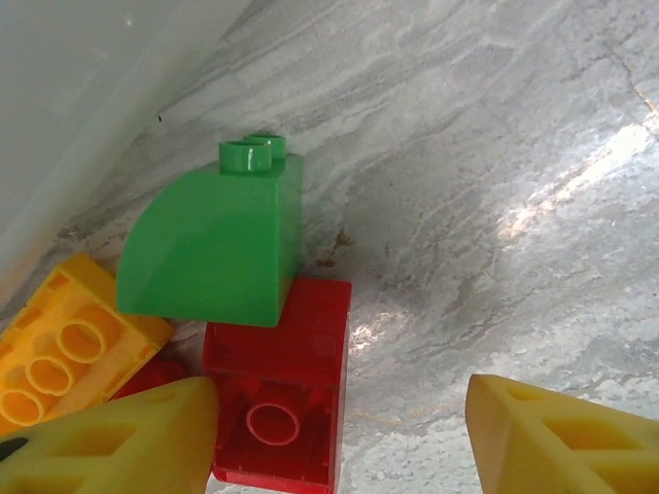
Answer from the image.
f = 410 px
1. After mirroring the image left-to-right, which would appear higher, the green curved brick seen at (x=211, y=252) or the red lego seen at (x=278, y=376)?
The green curved brick.
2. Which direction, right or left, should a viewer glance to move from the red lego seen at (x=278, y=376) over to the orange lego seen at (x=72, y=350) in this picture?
Left.
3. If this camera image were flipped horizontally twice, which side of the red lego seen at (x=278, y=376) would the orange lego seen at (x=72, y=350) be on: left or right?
Left.
